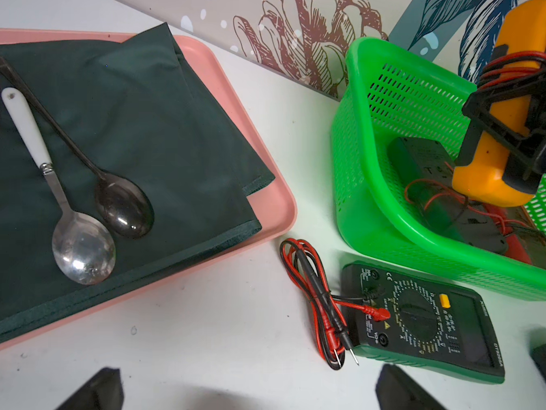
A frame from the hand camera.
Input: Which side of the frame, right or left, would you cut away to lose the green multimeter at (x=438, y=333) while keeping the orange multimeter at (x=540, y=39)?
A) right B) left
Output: B
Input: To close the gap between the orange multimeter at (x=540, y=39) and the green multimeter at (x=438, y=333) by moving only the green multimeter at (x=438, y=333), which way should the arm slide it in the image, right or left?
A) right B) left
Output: A
